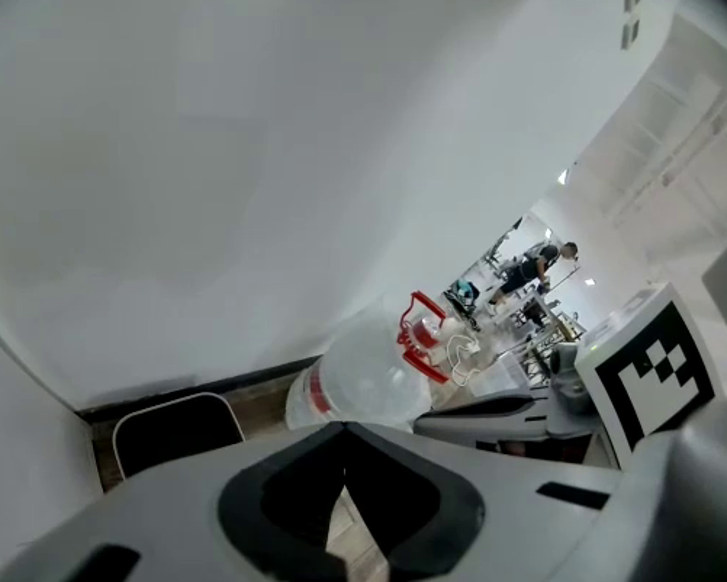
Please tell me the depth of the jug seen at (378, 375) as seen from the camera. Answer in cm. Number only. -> 43.4
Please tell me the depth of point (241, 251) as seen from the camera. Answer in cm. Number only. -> 25.2
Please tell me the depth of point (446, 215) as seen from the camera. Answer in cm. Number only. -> 45.9
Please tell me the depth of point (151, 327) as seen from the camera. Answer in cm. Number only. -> 23.2
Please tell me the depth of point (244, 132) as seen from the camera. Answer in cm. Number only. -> 16.0
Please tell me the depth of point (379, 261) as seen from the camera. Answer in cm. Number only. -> 46.1
